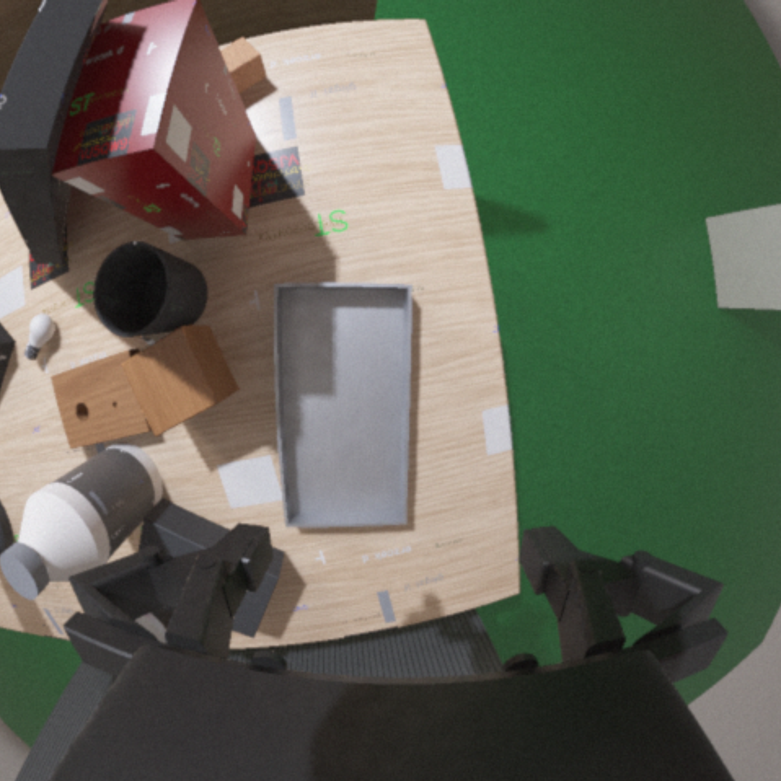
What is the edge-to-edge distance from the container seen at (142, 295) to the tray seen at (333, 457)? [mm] 53
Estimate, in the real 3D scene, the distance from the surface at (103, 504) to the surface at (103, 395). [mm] 91
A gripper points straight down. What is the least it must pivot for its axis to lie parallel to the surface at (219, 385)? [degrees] 1
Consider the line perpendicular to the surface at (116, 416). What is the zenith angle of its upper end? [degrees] 1
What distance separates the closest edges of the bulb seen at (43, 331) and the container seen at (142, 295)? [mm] 95
